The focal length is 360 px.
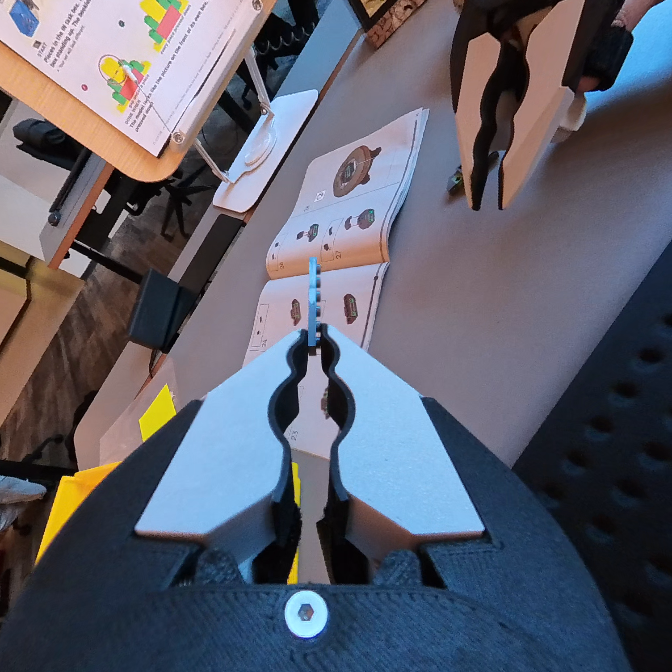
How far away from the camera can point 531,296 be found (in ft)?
0.872

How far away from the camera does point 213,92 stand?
0.492 metres

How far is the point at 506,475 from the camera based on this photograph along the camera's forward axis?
7.5 centimetres

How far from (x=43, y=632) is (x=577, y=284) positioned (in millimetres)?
297

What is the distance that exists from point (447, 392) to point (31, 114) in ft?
14.991

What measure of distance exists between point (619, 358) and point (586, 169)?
157mm

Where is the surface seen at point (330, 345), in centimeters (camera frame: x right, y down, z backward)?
(-0.3, 0.4, -12.1)

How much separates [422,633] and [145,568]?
0.144ft

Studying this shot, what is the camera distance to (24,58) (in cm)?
42.1

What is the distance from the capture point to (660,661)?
14.7cm

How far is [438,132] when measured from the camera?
395mm

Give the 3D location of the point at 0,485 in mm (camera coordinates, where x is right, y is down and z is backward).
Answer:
(-2041, 914, -1998)

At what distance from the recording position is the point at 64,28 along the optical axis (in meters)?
0.429

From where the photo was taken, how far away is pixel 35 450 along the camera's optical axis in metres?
2.712

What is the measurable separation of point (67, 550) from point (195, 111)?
0.547 metres

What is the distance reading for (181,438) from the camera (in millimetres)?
80

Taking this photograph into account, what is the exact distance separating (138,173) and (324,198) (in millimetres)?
253

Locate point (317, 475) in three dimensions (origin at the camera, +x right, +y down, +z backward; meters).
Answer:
(-0.018, 0.125, -0.307)
